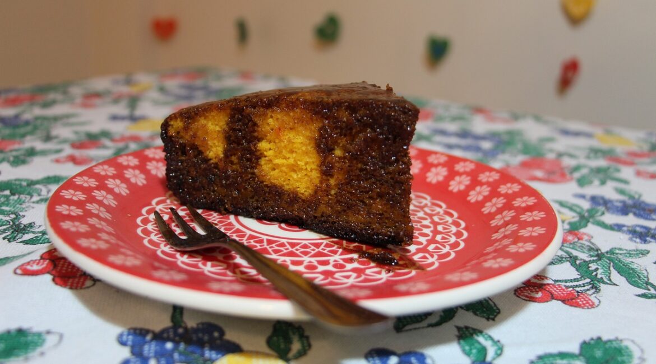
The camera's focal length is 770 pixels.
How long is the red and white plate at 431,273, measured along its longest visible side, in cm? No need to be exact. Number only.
19
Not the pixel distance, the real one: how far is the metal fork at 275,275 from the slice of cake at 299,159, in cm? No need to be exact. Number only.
9
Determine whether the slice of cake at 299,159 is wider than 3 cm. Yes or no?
Yes
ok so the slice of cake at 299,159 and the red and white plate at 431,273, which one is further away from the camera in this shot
slice of cake
